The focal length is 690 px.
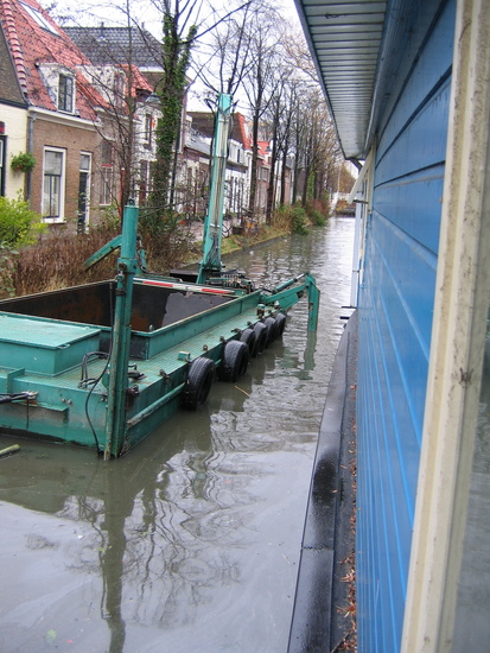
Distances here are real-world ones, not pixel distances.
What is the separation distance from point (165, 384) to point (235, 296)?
3914mm

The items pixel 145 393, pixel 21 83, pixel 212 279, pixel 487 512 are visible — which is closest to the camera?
pixel 487 512

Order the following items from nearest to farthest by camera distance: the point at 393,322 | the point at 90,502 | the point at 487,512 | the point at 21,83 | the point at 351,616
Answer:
the point at 487,512
the point at 393,322
the point at 351,616
the point at 90,502
the point at 21,83

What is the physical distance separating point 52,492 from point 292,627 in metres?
2.80

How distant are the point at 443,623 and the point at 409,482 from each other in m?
0.42

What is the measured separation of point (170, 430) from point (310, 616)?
3.98m

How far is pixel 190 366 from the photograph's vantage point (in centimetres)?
769

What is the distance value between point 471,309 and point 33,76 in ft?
75.0

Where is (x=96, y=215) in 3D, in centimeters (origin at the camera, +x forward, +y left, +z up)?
(2447, 522, 391)

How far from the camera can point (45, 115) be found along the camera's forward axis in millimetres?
21375

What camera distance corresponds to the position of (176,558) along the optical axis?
465 cm

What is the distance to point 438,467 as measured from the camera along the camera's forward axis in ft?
3.59

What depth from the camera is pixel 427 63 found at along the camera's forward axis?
1.98 meters

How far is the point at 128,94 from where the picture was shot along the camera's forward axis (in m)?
18.5

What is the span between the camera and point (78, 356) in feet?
22.3

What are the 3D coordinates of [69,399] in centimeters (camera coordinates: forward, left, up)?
(621, 157, -65)

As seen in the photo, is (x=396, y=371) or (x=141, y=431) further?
(x=141, y=431)

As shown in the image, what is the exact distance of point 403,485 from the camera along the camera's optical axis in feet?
5.25

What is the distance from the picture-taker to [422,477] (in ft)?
3.85

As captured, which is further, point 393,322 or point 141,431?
point 141,431

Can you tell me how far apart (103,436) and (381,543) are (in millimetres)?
4478

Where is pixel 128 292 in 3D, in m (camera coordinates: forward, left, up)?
(5.91, 0.99, 0.29)

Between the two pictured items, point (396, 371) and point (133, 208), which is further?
point (133, 208)
